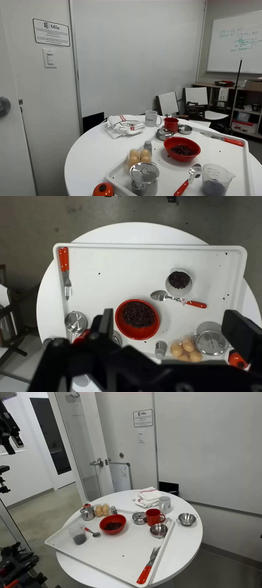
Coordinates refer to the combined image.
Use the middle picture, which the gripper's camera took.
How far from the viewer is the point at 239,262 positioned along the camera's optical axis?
0.622 m

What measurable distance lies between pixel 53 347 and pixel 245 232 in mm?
1464

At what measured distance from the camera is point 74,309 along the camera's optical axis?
0.858m

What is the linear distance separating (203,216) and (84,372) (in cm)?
142.9

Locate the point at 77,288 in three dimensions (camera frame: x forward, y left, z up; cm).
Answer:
(81.7, 22.0, 2.2)

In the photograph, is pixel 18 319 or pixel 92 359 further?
pixel 18 319

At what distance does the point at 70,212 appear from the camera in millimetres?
1543

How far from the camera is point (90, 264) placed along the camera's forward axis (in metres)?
0.763

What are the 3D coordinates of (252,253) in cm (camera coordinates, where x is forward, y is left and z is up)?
(130.8, -78.9, 26.3)

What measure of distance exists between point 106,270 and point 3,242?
58.94 inches

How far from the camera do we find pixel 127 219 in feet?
4.828

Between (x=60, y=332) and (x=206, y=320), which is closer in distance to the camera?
(x=206, y=320)

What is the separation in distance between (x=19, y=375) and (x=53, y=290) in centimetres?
97.1

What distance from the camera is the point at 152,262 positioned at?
0.699 meters

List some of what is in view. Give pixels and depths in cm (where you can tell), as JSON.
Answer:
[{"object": "lidded metal pot", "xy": [212, 343], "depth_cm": 66.8}, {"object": "clear measuring cup", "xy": [179, 290]}, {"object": "grey shaker", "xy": [161, 348], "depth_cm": 77.5}]

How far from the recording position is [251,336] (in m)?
0.128

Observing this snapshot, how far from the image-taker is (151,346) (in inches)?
32.45

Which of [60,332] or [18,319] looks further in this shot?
[18,319]
